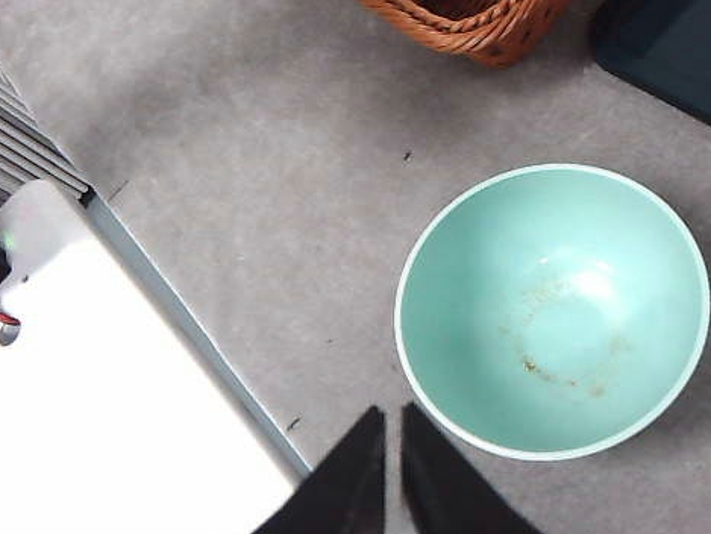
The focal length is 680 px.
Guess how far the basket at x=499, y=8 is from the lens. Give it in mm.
It's 313 millimeters away.
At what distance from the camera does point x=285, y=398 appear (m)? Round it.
0.36 meters or so.
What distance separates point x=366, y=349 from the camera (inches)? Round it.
Depth: 14 inches.
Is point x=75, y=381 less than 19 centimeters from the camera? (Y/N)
N
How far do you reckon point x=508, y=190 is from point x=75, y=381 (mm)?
approx 288 millimeters
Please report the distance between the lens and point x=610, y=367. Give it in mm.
Roughly 290 millimeters from the viewpoint.
